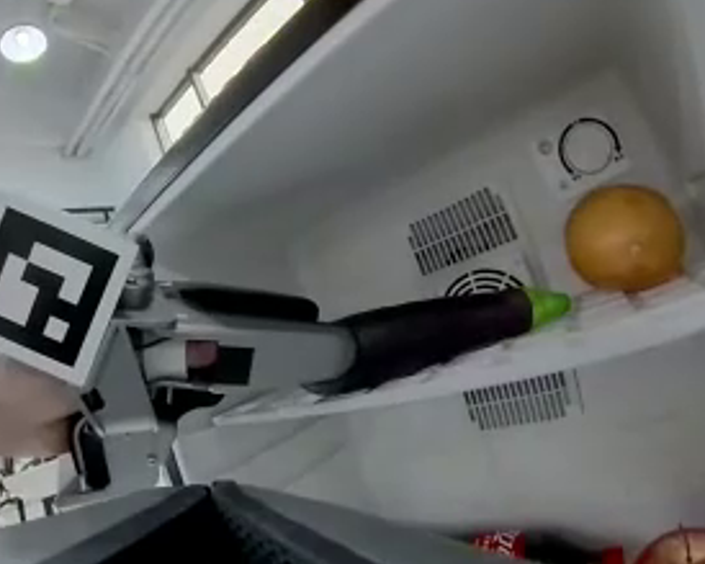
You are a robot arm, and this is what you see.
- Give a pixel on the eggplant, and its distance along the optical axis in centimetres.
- (443, 330), 22.7 centimeters
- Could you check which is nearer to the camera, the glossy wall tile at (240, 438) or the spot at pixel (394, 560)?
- not in frame
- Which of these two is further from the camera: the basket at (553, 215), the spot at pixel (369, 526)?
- can't see any basket
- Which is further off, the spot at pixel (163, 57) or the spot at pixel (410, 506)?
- the spot at pixel (163, 57)
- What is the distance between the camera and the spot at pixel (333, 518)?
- ~6.9 centimeters
